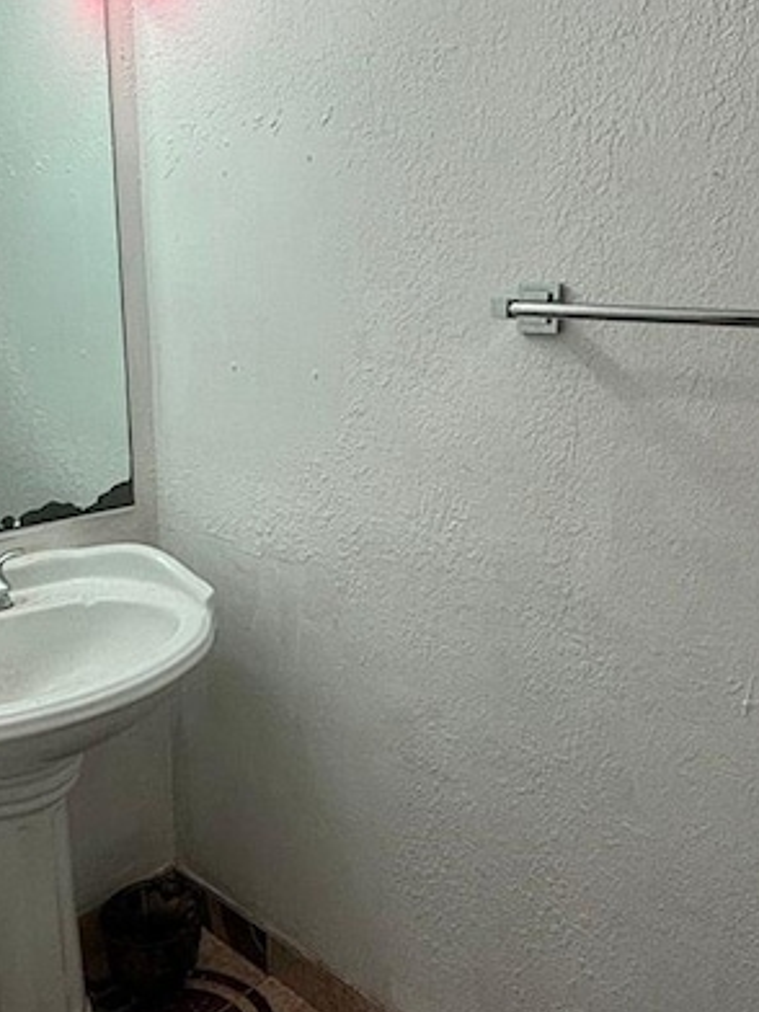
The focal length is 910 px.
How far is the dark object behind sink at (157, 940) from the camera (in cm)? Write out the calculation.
Opposite edges: (149, 877), (149, 1008)
True span ≈ 24.2 cm
Span in pixels = 1008 - 877 = 131 px
Depth = focal length · true span / span in pixels = 910 · 24.2 / 131 = 168.1 cm
